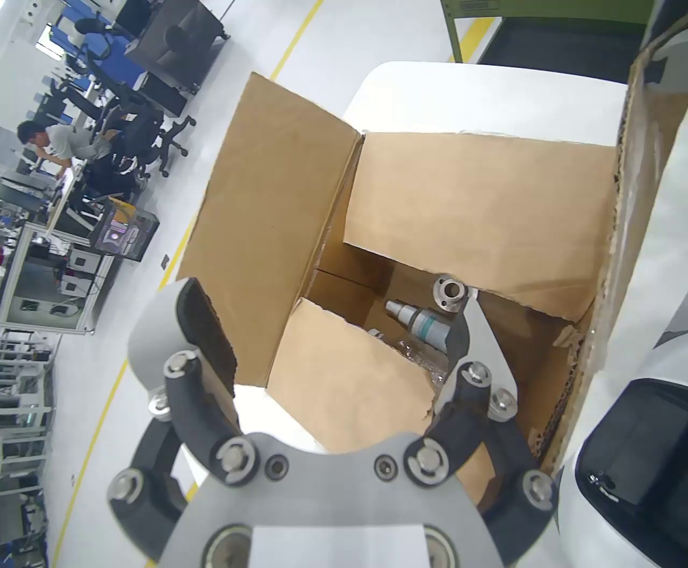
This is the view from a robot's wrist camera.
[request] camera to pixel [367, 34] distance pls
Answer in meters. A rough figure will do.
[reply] Looks like 1.46 meters.
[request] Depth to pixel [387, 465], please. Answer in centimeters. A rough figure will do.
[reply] 6 centimeters, roughly.
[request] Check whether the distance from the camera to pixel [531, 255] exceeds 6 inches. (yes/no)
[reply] Yes
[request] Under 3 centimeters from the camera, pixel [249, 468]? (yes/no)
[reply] No
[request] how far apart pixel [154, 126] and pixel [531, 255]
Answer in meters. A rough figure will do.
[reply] That's roughly 3.19 meters.
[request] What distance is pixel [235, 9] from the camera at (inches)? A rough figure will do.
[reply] Estimated at 107 inches.
